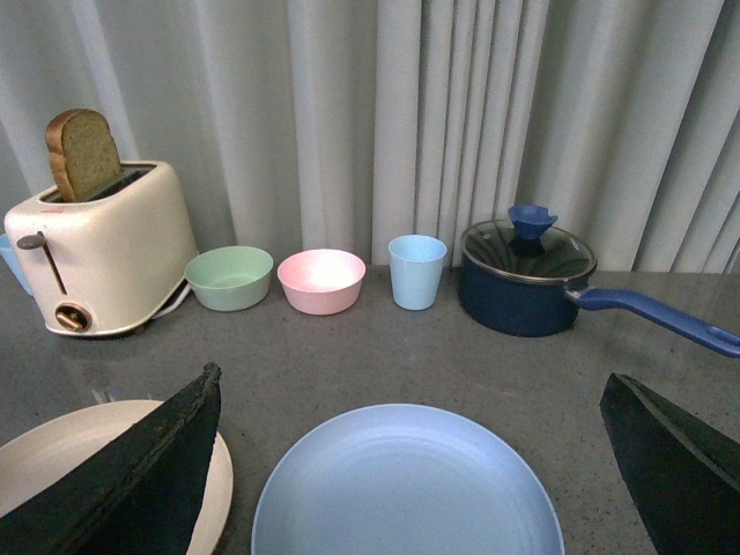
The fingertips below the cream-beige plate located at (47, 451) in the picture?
No.
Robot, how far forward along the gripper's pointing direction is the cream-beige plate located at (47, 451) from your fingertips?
Roughly 7.4 in.
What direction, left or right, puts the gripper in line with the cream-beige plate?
Left.
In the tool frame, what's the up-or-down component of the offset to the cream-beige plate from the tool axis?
9.9 in down.
